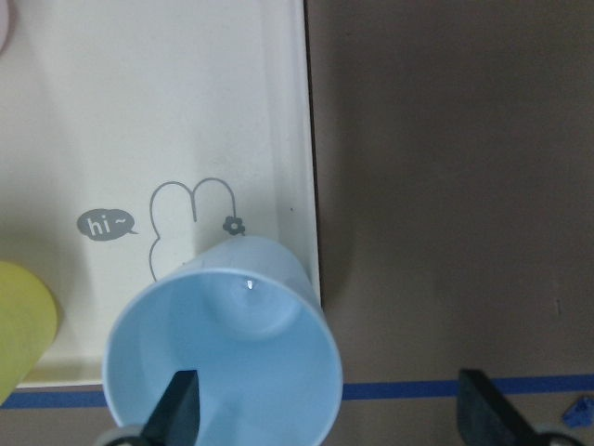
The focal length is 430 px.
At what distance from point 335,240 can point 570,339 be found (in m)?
0.135

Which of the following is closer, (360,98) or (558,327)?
(360,98)

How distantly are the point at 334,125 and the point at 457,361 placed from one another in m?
0.139

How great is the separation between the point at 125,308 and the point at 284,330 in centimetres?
9.5

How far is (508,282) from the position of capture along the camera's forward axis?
0.716 ft

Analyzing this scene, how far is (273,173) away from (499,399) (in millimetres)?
131

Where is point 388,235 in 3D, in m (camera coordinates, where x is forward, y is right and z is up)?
(0.214, 0.044, -0.005)

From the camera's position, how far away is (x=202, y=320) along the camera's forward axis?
0.208 meters

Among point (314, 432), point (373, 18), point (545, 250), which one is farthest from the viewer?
point (545, 250)

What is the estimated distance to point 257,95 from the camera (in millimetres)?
198

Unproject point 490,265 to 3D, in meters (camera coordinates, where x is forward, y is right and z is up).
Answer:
(0.216, 0.096, -0.020)

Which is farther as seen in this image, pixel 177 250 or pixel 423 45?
pixel 177 250

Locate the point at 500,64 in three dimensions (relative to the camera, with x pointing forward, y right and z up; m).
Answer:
(0.195, 0.091, 0.073)

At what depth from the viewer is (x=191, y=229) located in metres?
0.213

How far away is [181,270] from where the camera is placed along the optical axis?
0.481ft

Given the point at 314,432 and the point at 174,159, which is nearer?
the point at 314,432

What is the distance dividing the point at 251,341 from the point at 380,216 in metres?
0.090

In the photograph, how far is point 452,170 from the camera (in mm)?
206

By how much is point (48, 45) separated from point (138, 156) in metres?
0.062

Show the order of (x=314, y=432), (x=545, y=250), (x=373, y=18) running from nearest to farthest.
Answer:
(x=314, y=432) → (x=373, y=18) → (x=545, y=250)

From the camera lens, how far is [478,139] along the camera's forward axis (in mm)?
203

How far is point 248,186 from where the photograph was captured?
0.680ft

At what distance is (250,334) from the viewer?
22.0 centimetres
